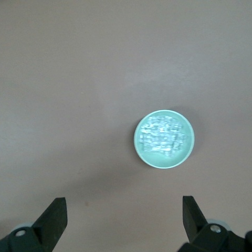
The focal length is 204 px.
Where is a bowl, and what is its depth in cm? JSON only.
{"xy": [164, 157], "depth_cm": 49.4}
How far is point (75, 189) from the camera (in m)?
0.52
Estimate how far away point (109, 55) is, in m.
0.49
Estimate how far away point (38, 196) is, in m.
0.52
